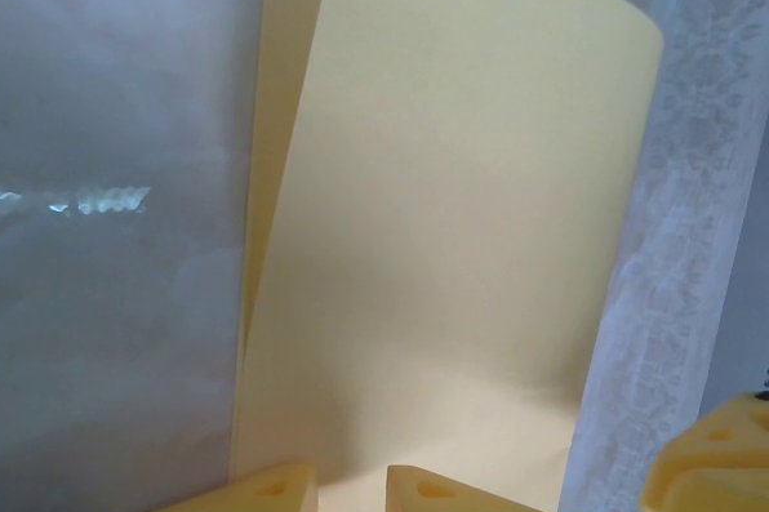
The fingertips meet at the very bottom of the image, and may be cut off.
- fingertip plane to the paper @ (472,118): 4.0cm
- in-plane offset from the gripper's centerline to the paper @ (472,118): 2.4cm to the right; 6.0cm up
